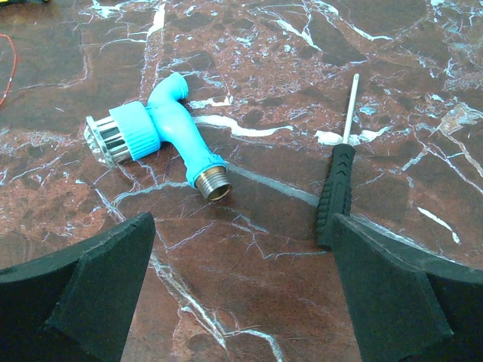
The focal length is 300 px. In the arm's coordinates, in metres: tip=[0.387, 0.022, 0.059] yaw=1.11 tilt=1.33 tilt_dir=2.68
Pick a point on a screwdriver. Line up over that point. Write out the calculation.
Screwdriver: pixel (334, 201)
Spot straight below the gripper: (237, 243)
Gap right in the image ≈ 0.062 m
Gap up in the image ≈ 0.022 m
Image right, in the arm's axes = (cos(yaw), sin(yaw)) = (cos(1.11), sin(1.11)) = (0.445, 0.896)
Image up, in the arm's axes = (-sin(yaw), cos(yaw)) = (-0.896, 0.445)
Move = gap right · image right + gap up · image up = 0.062 · (0.445, 0.896) + 0.022 · (-0.896, 0.445) = (0.008, 0.065) m
Goal = tip + move = (0.387, 0.022) + (0.008, 0.065) = (0.395, 0.087) m
Distance to move = √(0.008² + 0.065²) = 0.065 m
Lined up to begin with (within 0.02 m)? 0.065 ≥ 0.02, so no
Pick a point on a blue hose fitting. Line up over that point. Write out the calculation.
Blue hose fitting: pixel (134, 130)
Spot straight below the gripper: (237, 243)
Gap right in the image ≈ -0.066 m
Gap up in the image ≈ 0.067 m
Image right, in the arm's axes = (cos(yaw), sin(yaw)) = (cos(1.11), sin(1.11)) = (0.445, 0.896)
Image up, in the arm's axes = (-sin(yaw), cos(yaw)) = (-0.896, 0.445)
Move = gap right · image right + gap up · image up = -0.066 · (0.445, 0.896) + 0.067 · (-0.896, 0.445) = (-0.089, -0.029) m
Goal = tip + move = (0.387, 0.022) + (-0.089, -0.029) = (0.298, -0.007) m
Distance to move = √((-0.089)² + (-0.029)²) = 0.094 m
Lined up to begin with (within 0.02 m)? 0.094 ≥ 0.02, so no
